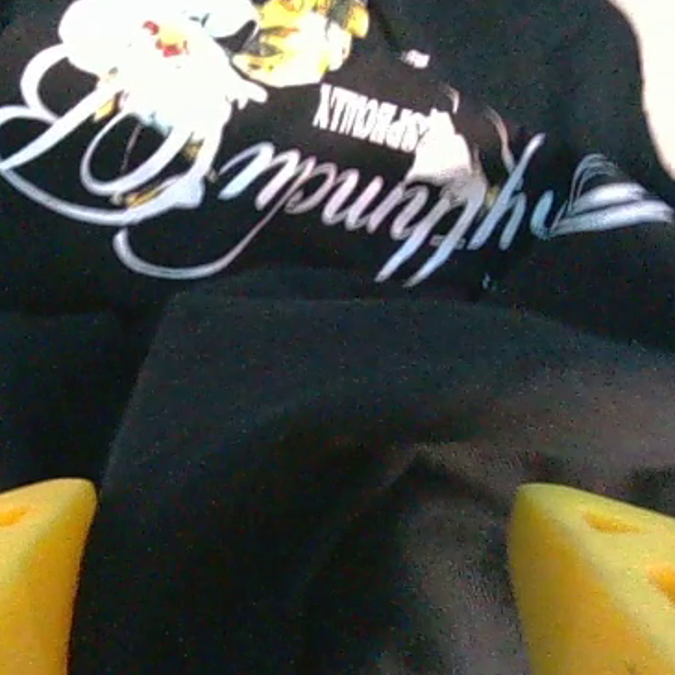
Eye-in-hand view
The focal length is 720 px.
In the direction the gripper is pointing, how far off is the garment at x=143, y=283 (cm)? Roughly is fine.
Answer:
Roughly 11 cm.
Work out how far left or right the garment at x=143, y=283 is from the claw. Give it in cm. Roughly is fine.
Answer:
4 cm to the left, roughly.
